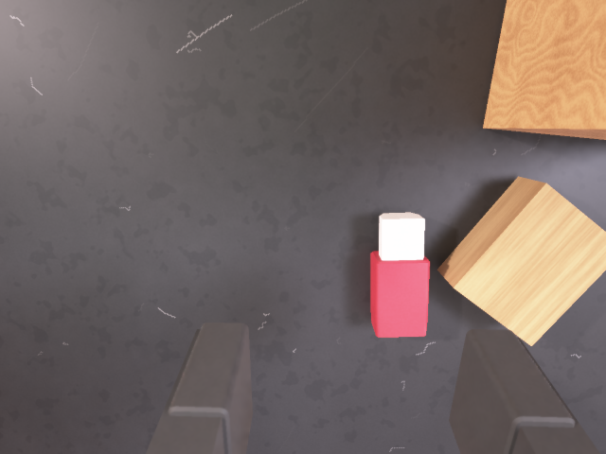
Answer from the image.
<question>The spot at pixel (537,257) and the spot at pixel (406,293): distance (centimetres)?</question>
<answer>4.2 cm</answer>
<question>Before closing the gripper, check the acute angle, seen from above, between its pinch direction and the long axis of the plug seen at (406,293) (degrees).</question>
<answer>87 deg</answer>
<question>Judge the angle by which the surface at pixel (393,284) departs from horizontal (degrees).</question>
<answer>0 deg</answer>
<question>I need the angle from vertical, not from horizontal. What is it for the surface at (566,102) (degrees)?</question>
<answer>0 deg</answer>
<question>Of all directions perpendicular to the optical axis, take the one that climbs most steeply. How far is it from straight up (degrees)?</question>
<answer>77 deg</answer>
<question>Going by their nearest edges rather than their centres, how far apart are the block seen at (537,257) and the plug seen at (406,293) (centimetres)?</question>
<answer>0.6 cm</answer>
